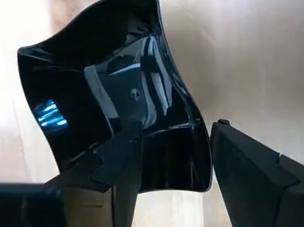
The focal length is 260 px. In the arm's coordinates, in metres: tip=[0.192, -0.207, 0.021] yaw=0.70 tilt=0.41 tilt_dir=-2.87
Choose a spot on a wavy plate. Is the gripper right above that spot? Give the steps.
Wavy plate: at (107, 77)
Spot straight below the gripper: (168, 131)
Offset right in the picture ~ -0.028 m
Offset up in the picture ~ 0.022 m
Picture right, in the arm's axes = (cos(yaw), sin(yaw)) = (cos(0.70), sin(0.70)) = (0.765, 0.644)
Picture up, in the arm's axes = (-sin(yaw), cos(yaw)) = (-0.644, 0.765)
Move = offset right * picture right + offset up * picture up = -0.028 * (0.765, 0.644) + 0.022 * (-0.644, 0.765) = (-0.036, -0.001) m
Goal = tip + move = (0.192, -0.207) + (-0.036, -0.001) = (0.156, -0.208) m
Length of the move = sqrt((-0.036)**2 + (-0.001)**2) = 0.036 m
Lined up (within 0.02 m)? 0.036 >= 0.02, so no
